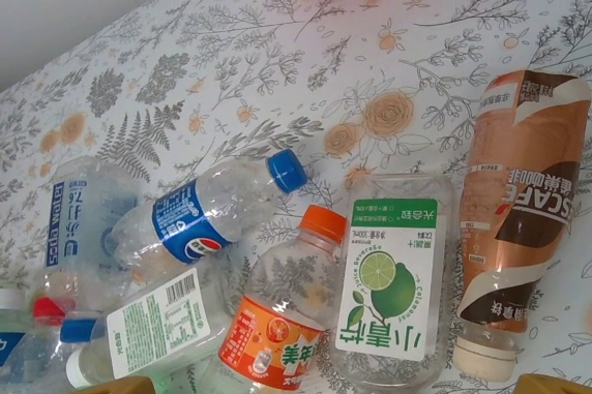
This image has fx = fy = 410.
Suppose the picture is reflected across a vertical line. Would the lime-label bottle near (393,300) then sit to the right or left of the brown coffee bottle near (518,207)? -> right
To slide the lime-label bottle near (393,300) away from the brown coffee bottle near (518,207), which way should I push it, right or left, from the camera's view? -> left
